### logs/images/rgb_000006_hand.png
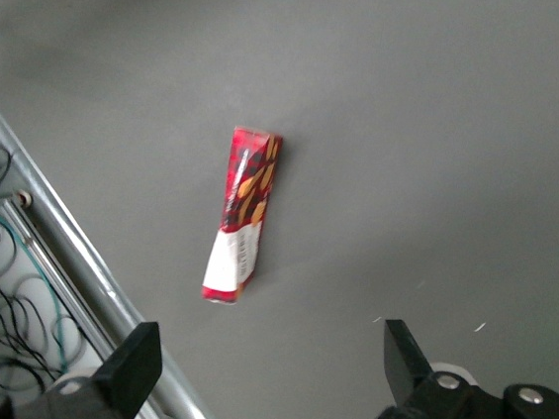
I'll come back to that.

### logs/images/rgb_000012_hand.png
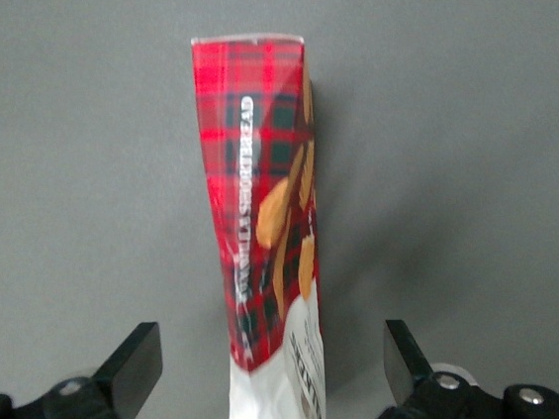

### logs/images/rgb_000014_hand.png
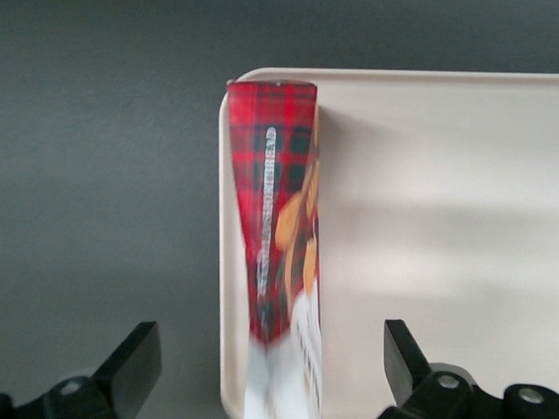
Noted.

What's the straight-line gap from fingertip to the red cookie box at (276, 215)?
0.047 meters
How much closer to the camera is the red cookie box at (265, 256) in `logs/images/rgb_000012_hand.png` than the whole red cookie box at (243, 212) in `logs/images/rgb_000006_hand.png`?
0.336 meters
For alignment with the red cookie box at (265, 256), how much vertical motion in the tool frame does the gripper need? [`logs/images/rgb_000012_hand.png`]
0.032 meters up
